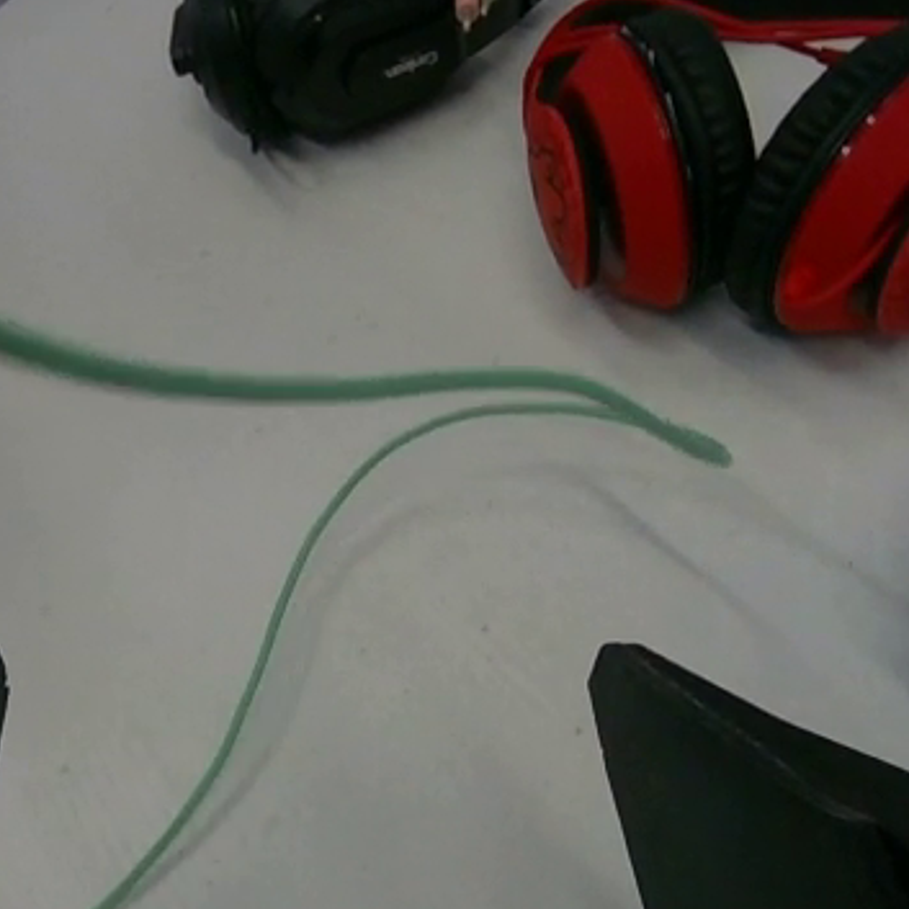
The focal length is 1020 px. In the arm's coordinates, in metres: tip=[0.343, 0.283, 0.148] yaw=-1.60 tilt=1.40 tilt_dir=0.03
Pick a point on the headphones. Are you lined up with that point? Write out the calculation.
Headphones: at (323, 45)
Where the gripper would land if it went straight down: (488, 868)
Offset right in the picture ≈ -0.022 m
Offset up in the picture ≈ 0.291 m
Picture right, in the arm's axes = (cos(yaw), sin(yaw)) = (cos(-1.60), sin(-1.60)) = (-0.029, -1.000)
Picture up, in the arm's axes = (-sin(yaw), cos(yaw)) = (1.000, -0.029)
Move = offset right × picture right + offset up × picture up = -0.022 × (-0.029, -1.000) + 0.291 × (1.000, -0.029) = (0.292, 0.014) m
Goal = tip + move = (0.343, 0.283) + (0.292, 0.014) = (0.635, 0.297) m
Length of the move = √(0.292² + 0.014²) = 0.292 m
Lined up (within 0.02 m)? 0.292 ≥ 0.02, so no
